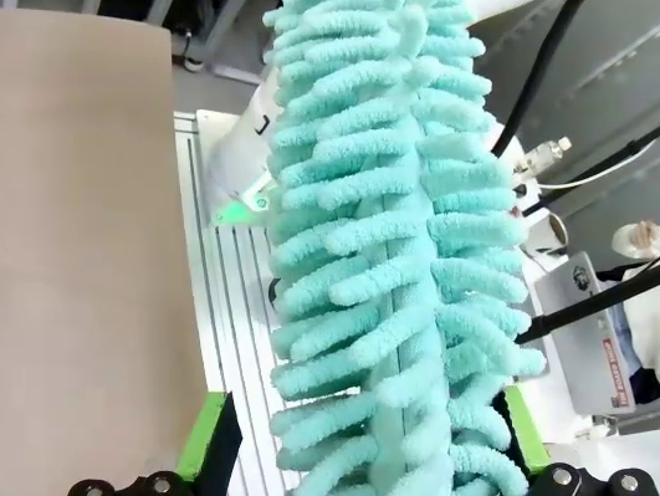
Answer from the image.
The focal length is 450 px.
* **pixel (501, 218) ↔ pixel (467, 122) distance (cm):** 3.3
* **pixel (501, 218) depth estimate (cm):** 12.9
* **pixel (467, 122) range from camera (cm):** 13.6
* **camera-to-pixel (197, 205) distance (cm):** 70.0
